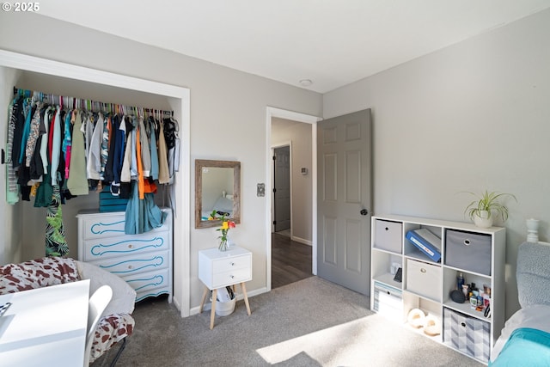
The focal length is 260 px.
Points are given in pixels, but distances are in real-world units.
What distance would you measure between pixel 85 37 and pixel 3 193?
1322mm

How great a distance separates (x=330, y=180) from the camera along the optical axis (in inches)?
130

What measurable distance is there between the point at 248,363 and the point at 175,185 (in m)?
1.72

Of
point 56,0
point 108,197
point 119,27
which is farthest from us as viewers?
point 108,197

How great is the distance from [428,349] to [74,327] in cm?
233

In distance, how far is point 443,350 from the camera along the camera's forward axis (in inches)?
78.5

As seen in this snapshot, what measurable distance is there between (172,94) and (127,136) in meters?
0.58

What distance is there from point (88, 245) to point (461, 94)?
11.9 ft

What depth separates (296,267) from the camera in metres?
3.86

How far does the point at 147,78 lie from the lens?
2.32m

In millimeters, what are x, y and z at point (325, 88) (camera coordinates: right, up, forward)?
(663, 1246, 3408)

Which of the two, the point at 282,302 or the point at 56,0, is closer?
the point at 56,0

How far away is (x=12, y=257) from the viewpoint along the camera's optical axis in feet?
6.63

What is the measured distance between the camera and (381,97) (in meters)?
2.88

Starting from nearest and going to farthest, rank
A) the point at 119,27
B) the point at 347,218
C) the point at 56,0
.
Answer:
the point at 56,0 < the point at 119,27 < the point at 347,218

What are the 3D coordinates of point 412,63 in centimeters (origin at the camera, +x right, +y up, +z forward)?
(137, 121, 259)

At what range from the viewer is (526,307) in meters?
1.62

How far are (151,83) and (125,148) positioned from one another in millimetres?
635

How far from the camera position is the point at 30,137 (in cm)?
197

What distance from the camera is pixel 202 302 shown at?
255 cm

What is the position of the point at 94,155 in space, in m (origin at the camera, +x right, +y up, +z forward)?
(-1.57, 0.24, 2.26)

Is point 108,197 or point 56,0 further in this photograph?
point 108,197

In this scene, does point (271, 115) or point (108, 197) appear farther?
point (271, 115)
